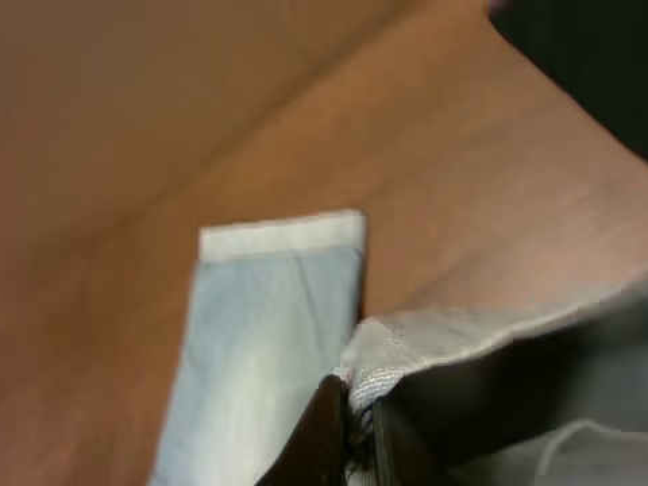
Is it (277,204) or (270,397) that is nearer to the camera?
(270,397)

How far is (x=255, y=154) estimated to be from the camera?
50.5cm

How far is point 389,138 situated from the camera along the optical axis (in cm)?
40.8

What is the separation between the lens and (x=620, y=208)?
287 mm

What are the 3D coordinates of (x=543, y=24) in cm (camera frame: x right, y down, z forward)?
(18.1, -18.0, 34.5)

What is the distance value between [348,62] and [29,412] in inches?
24.56

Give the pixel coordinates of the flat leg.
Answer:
[261, 336]

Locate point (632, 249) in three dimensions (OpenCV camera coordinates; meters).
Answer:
(0.208, 0.004, 0.277)

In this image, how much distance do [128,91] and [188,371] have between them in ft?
0.948

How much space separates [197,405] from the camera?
458mm

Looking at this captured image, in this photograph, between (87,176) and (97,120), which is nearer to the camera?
(97,120)

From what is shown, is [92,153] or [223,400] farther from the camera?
[92,153]

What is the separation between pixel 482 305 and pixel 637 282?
10.3cm

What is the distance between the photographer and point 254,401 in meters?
0.421

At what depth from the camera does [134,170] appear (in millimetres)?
529

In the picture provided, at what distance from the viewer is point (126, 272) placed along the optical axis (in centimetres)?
58.4

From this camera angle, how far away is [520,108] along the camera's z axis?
34.4 centimetres

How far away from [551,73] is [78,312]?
631 millimetres
